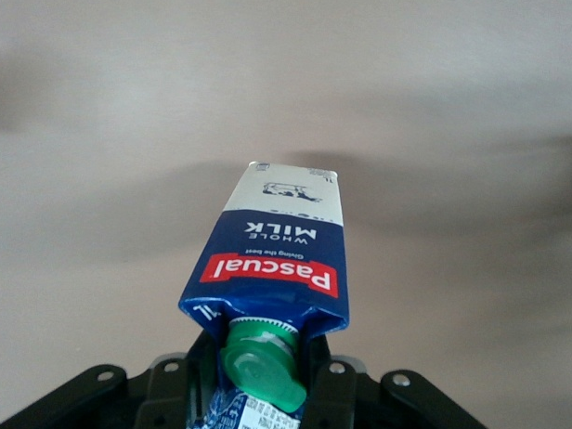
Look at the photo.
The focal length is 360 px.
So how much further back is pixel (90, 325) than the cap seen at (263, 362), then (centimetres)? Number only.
34.3
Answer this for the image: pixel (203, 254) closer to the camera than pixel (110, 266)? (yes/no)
yes
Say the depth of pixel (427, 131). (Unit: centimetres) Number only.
39.7
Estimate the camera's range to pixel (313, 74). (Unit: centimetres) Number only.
37.7
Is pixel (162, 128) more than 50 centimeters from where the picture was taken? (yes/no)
no
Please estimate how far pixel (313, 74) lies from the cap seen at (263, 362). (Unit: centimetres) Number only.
32.0
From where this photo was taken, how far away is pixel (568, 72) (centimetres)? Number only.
37.9
